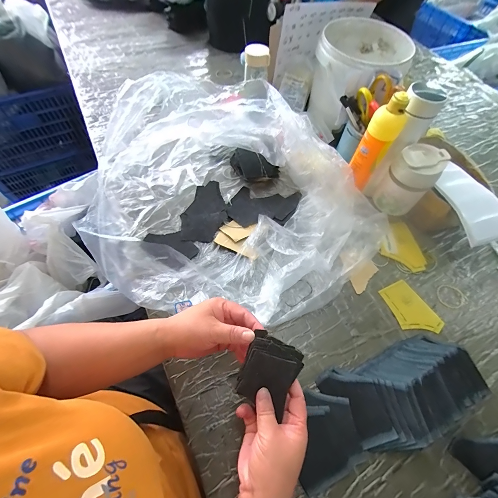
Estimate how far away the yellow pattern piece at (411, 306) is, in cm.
48.4
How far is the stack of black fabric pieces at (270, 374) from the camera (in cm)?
32.8
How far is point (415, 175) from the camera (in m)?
0.487
